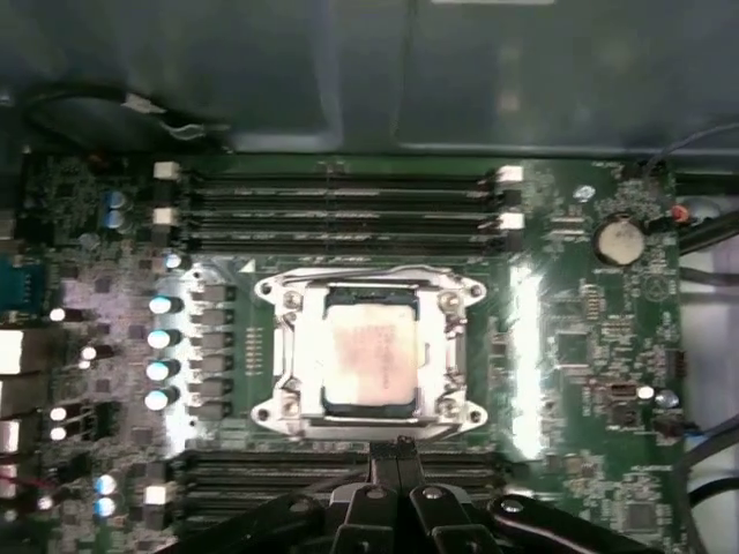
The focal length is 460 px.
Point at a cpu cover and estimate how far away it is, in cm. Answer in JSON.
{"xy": [290, 347], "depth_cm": 20.1}
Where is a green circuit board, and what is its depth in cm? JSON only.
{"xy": [577, 347], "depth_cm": 20.7}
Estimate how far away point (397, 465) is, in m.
0.135
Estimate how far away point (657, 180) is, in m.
0.213
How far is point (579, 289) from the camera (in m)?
0.209
